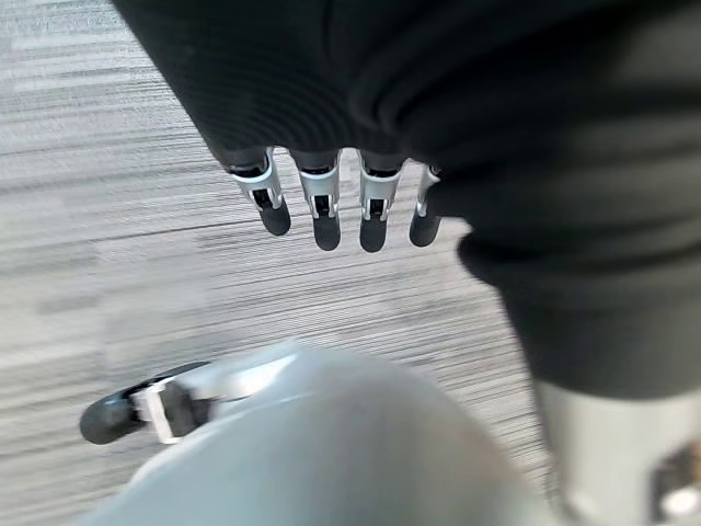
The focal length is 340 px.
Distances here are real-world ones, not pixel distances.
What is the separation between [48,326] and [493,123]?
2.129 ft

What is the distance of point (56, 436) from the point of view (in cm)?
48.2

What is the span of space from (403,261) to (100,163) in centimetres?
51.3

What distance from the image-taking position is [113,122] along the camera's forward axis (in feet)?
1.830

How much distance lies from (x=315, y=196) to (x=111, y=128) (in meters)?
0.595

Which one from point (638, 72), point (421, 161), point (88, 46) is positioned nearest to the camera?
point (638, 72)

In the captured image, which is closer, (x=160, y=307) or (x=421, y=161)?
(x=421, y=161)

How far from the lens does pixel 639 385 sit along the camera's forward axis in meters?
0.074

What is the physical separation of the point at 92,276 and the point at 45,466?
0.895 ft

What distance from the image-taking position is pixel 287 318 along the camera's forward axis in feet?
1.773

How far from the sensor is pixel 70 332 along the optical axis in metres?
0.498

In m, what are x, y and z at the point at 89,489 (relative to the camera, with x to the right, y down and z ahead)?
(-0.382, 0.293, 0.485)

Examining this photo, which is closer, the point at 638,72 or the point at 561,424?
the point at 638,72

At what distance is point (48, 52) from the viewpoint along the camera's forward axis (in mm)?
560

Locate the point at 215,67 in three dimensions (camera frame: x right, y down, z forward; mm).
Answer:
(-27, -40, 64)

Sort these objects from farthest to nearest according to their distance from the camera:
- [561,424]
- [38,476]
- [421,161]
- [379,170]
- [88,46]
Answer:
1. [88,46]
2. [38,476]
3. [379,170]
4. [561,424]
5. [421,161]

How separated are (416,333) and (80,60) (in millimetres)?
723

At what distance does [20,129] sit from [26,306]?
281mm

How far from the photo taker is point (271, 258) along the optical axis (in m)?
0.547

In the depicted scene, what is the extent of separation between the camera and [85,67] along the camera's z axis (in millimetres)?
565

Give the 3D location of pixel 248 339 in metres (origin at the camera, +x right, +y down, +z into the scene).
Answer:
(-0.168, 0.086, 0.525)

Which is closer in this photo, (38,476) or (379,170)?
(379,170)

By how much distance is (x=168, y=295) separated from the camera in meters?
0.525
